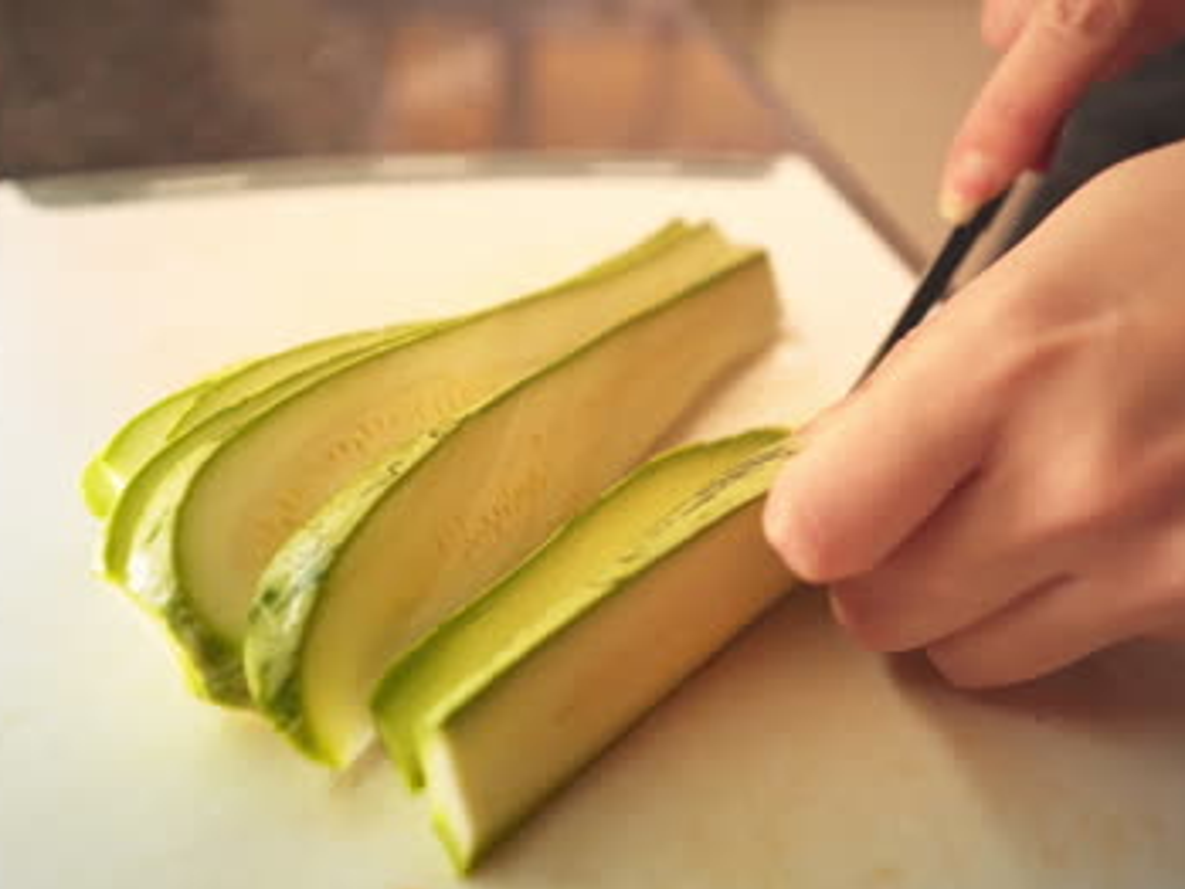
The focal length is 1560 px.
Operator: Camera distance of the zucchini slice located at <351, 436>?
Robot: 12.7 in
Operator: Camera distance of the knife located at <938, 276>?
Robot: 14.2 in
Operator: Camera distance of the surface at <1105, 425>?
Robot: 10.0 in
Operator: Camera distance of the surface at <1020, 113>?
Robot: 13.2 in
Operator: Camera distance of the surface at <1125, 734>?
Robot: 11.8 in
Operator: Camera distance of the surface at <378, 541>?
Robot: 11.3 in
